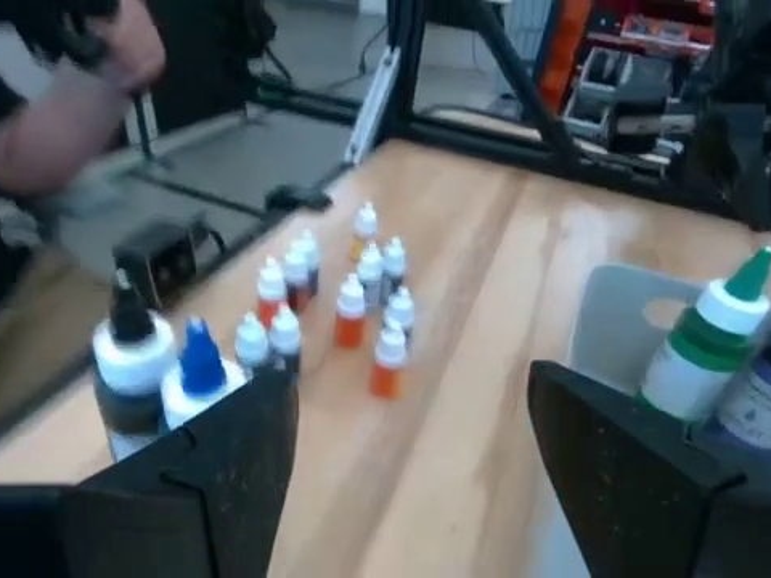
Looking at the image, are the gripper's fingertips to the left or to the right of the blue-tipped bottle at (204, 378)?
right
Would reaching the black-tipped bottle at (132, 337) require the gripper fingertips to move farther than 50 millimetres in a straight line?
yep
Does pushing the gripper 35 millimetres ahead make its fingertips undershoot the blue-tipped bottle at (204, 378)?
yep
